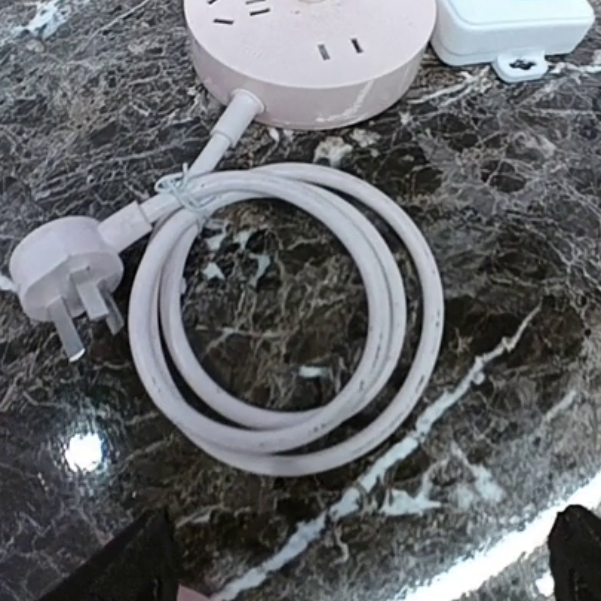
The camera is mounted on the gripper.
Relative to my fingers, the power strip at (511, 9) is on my right.
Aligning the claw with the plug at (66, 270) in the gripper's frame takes 9.0 centimetres to the left and 3.3 centimetres up.
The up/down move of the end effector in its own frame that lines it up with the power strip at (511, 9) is 11.1 centimetres up.
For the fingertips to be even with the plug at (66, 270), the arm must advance 6.0 centimetres.
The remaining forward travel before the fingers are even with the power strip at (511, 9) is 15.6 centimetres.
